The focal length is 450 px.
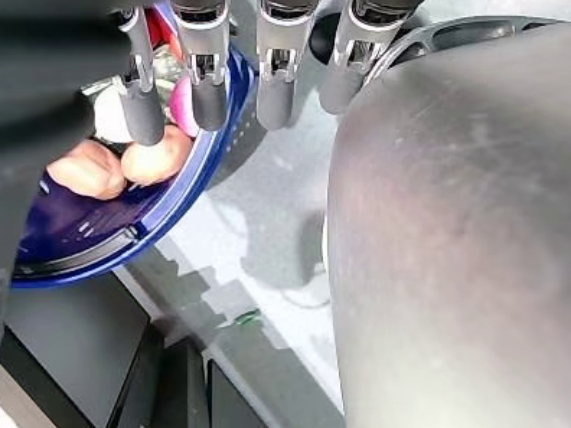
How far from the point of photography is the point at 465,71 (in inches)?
3.75

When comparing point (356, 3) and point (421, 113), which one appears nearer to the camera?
point (421, 113)

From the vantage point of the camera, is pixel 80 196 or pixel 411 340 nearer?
pixel 411 340

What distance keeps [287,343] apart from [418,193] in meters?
0.784

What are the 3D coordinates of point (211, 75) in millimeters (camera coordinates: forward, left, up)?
(157, 26, 47)

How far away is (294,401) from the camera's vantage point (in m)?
0.862

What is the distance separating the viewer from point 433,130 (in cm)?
8.5

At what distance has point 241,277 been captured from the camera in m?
0.790

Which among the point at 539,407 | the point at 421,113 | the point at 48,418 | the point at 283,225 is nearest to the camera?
the point at 539,407

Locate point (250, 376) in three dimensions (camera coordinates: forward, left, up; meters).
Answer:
(0.853, 0.068, -0.309)

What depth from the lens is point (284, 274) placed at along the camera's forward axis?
0.779m

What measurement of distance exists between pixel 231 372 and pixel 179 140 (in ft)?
1.735

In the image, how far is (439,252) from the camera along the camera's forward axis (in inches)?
2.68

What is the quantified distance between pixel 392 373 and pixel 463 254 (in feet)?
0.063

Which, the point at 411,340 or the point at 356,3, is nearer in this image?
the point at 411,340

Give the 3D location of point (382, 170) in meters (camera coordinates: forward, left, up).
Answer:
(0.088, -0.018, 0.008)

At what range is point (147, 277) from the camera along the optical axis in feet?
2.645

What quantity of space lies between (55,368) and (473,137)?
0.453 meters

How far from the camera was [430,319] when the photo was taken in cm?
6.4

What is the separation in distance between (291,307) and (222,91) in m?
0.664

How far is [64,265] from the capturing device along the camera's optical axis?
0.444 metres

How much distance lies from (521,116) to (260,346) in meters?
0.803

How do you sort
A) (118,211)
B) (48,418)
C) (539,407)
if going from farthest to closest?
(118,211)
(48,418)
(539,407)
